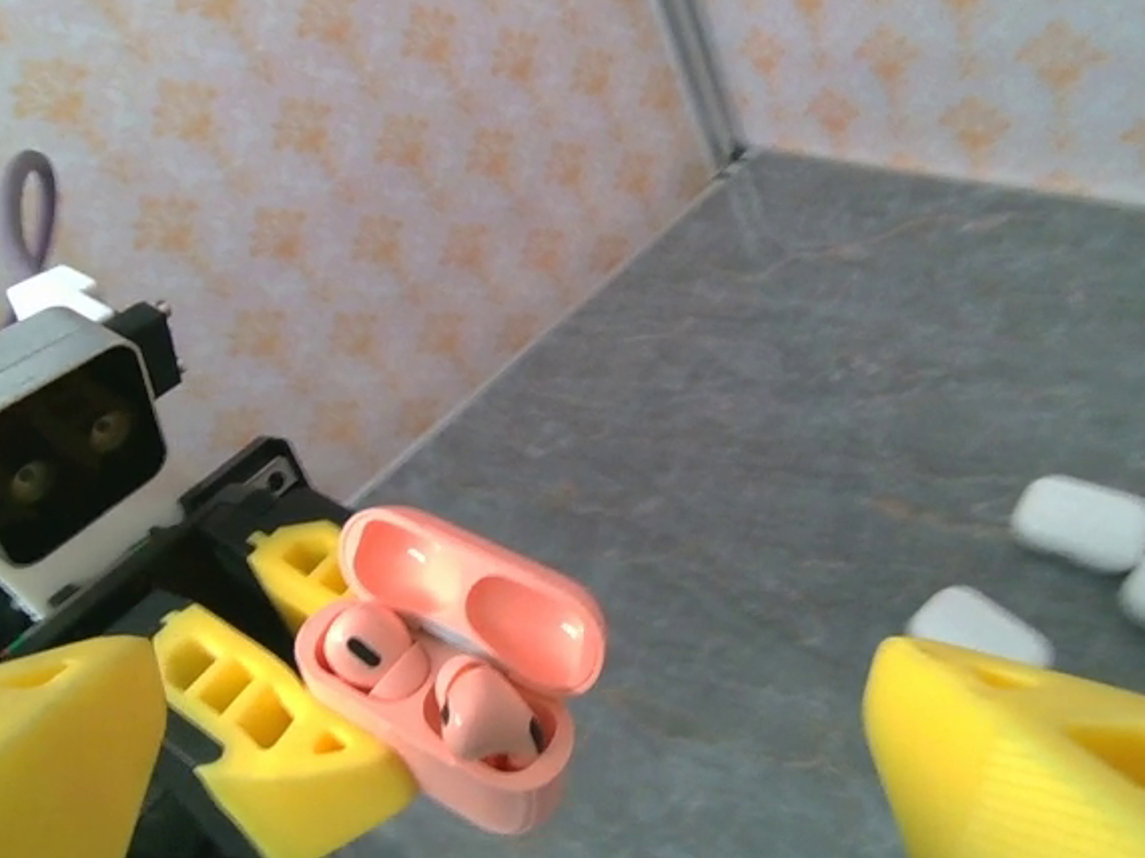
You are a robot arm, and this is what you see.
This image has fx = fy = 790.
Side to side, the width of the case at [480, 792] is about 57 millimeters.
